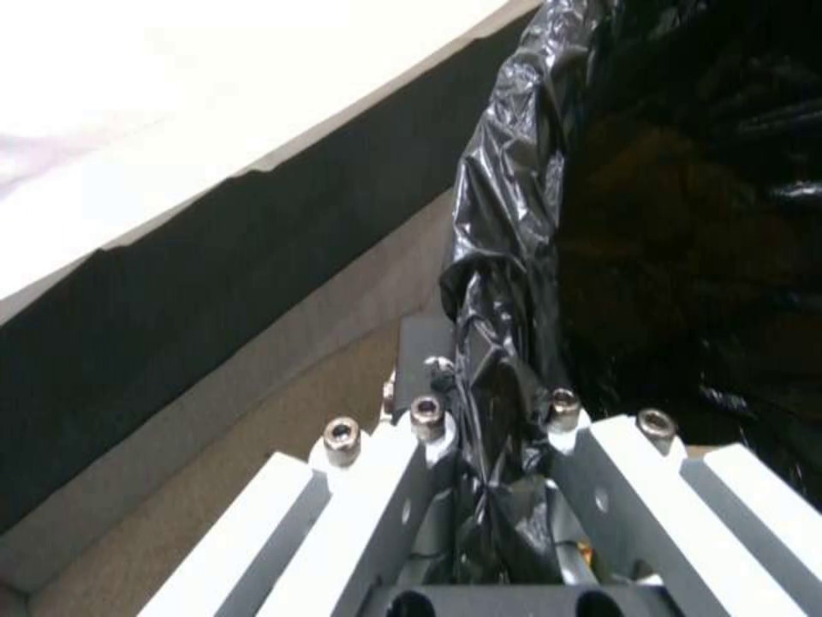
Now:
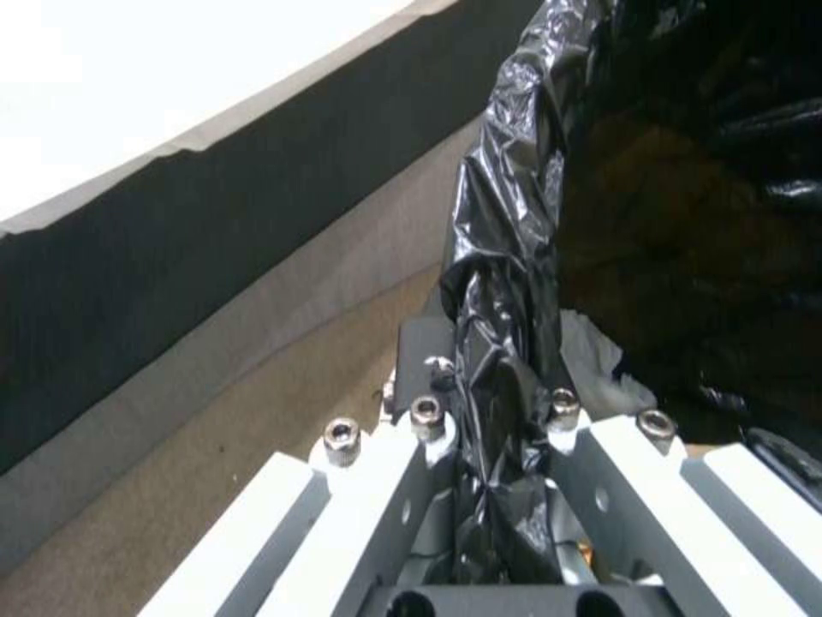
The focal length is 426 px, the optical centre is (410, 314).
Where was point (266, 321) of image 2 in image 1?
[311, 333]
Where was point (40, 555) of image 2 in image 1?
[100, 547]
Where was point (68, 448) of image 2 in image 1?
[129, 448]
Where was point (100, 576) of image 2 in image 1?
[154, 571]
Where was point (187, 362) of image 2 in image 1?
[238, 370]
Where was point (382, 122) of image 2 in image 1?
[434, 147]
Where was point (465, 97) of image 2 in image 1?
hidden
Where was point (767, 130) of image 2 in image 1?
moved
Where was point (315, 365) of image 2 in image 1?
[356, 377]
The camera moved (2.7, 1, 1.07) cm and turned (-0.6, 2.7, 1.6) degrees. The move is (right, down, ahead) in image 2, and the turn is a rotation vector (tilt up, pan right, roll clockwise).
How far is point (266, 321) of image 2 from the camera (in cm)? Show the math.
Same point in image 1: (311, 333)
Lens distortion: small
With the camera's turn undone = (311, 333) rotated by (0.6, -2.7, -1.6) degrees = (290, 332)
Disparity in x = 290 - 266 = 24 px
Pixels from centre = 290 - 410 = -120 px
Depth = (focal length * move right - pixels from centre * move ahead) / disparity = (426 * 2.7 - (-120) * 1.07) / 24 = (1150.2 - (-128.4)) / 24 = 1278.6 / 24 = 53.3 cm
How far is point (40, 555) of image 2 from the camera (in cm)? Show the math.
Same point in image 1: (100, 547)
Lens distortion: small, but non-square pixels can throw off triangulation
Estimated depth ≈ 43.9 cm
